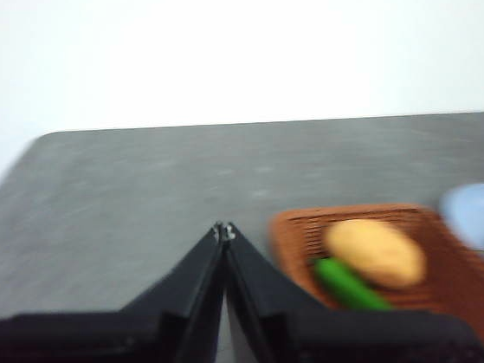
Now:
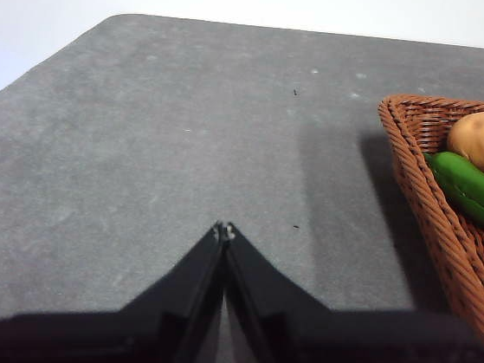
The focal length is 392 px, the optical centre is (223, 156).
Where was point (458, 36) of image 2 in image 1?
[340, 111]
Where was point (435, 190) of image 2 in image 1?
hidden
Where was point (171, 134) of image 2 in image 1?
[104, 276]
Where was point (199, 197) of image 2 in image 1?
hidden
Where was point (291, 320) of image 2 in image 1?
on the gripper
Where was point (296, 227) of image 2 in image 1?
hidden
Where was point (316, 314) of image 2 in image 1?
on the gripper
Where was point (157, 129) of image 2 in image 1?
[90, 273]
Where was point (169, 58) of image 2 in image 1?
[94, 182]
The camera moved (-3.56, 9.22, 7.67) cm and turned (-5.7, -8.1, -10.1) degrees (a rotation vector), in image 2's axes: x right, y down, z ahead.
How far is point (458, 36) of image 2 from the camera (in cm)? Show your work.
In image 1: (340, 111)
Lens distortion: small
With the camera's turn undone = (340, 111) rotated by (5.7, 8.1, 10.1) degrees = (416, 95)
Shift in y = 95 - 36 = 59 px
Pixels from centre = 95 - 156 = -61 px
Depth = (focal length × move down - pixels from centre × move ahead) / shift = (392 × 9.22 - (-61) × 7.67) / 59 = (3614.24 - (-467.87)) / 59 = 4082.11 / 59 = 69.2 cm
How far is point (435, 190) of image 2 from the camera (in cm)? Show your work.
In image 1: hidden, so can't triangulate
Depth ≈ 24.6 cm
